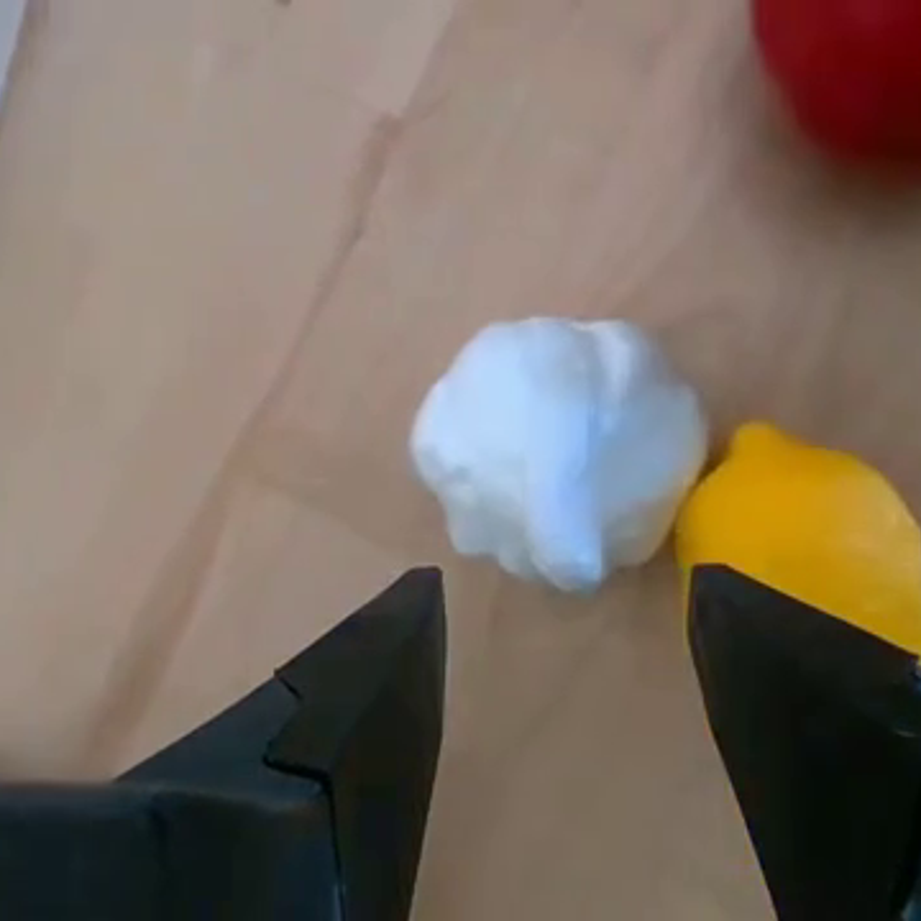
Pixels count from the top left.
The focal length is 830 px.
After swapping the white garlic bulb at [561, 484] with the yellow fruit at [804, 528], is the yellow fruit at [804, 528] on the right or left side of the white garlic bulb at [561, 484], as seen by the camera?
Left
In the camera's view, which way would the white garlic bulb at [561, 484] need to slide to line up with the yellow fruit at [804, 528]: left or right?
Right
